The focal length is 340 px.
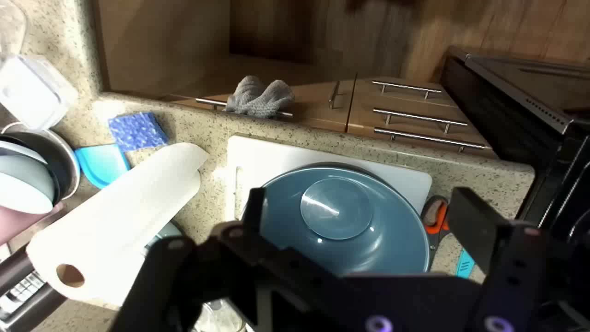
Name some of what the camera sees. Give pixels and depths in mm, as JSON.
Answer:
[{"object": "blue bowl", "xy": [401, 230], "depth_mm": 546}, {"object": "counter", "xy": [209, 209], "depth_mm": 703}]

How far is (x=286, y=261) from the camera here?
0.305ft

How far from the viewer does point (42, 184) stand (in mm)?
636

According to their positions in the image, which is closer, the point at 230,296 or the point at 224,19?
the point at 230,296

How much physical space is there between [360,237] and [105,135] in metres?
0.538

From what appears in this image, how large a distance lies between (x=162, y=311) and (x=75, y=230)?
43.4 centimetres

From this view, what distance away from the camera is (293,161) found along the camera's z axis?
612mm

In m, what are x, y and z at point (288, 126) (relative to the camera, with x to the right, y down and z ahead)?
(-0.015, -0.072, 0.599)

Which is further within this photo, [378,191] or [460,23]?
[460,23]

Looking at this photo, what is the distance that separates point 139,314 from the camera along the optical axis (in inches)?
3.15

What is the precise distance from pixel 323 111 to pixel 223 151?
0.264 metres

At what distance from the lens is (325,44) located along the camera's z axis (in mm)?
1306

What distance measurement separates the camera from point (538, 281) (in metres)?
0.086

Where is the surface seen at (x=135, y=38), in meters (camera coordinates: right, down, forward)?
(-0.358, -0.286, 0.750)

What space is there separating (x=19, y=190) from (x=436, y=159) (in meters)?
0.796

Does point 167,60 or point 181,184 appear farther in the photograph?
point 167,60

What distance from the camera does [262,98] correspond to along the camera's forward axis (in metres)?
0.672

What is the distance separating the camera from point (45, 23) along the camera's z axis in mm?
592
